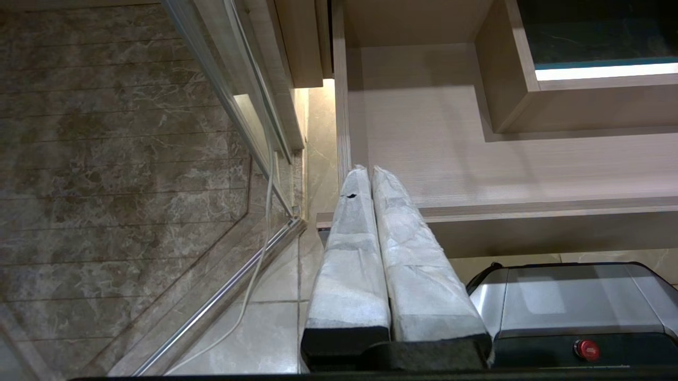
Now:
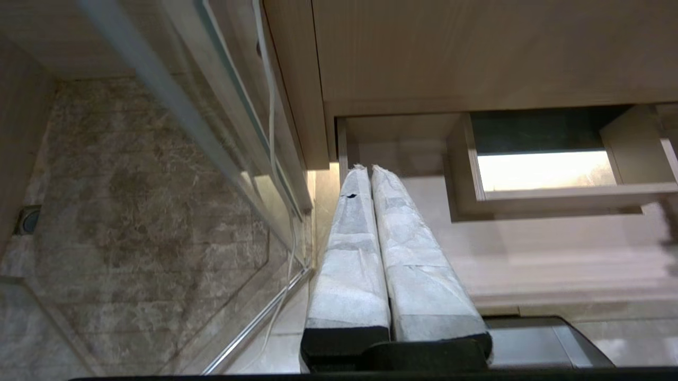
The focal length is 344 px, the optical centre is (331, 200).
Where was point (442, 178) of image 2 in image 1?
[470, 88]
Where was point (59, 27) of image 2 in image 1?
out of view
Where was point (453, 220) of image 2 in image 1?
[487, 139]
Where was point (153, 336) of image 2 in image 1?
[101, 304]
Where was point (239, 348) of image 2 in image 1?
[208, 319]
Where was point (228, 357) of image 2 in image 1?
[192, 329]
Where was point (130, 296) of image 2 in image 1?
[74, 256]
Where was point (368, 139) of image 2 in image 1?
[372, 41]
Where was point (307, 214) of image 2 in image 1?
[297, 154]
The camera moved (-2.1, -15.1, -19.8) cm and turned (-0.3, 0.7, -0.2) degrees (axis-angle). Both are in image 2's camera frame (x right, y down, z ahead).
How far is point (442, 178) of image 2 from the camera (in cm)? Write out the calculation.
In image 1: (470, 88)
Lens distortion: small
Corrected for the turn = (470, 88) rotated by (0.3, -0.7, 0.2) degrees = (466, 87)
Shift in y = 87 − 178 = -91 px
Pixels from centre = 87 − 200 = -113 px
Depth = (focal length × move down − pixels from centre × move ahead) / shift = (344 × (-15.1) − (-113) × (-19.8)) / (-91) = (-5194.4 − 2237.4) / (-91) = -7431.8 / (-91) = 81.7 cm
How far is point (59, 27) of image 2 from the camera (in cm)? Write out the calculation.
In image 1: out of view, so can't triangulate
Depth by eye ≈ 102.7 cm
